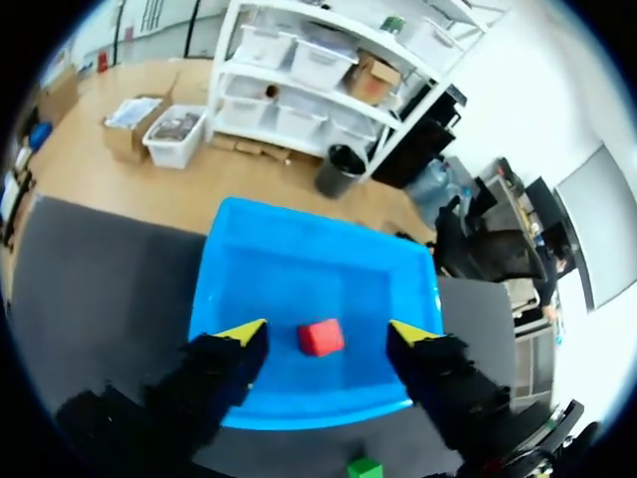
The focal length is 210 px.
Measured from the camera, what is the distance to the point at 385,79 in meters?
0.768

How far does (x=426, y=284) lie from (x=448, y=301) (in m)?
0.157

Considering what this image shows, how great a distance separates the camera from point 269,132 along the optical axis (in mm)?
1116

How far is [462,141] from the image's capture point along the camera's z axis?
1.467 m

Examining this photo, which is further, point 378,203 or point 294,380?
point 378,203

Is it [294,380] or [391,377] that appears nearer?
[294,380]

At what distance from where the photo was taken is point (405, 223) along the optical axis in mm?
1536

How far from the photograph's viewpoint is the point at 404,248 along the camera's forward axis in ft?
0.714

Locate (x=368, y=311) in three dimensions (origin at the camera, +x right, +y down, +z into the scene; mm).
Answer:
(50, 82, 243)

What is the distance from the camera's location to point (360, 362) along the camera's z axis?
0.210 metres

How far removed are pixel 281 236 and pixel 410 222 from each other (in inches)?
61.52

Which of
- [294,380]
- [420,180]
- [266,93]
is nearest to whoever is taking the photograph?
[294,380]

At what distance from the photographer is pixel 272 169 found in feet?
4.024

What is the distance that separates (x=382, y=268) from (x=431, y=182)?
1.532 m

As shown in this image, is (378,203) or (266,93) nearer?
(266,93)

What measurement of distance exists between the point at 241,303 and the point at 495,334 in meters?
0.544

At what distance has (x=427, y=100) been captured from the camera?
84.6cm

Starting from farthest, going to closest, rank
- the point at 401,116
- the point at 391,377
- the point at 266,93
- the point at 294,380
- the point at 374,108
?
the point at 401,116
the point at 374,108
the point at 266,93
the point at 391,377
the point at 294,380

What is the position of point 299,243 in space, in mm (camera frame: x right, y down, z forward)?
(-28, 0, 204)

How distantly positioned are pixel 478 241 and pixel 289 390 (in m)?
0.949

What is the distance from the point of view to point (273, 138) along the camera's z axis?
113.5 centimetres

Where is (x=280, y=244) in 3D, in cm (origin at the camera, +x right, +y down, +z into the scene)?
(-4.7, 0.1, 20.4)

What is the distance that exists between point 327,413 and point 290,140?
1.307 m
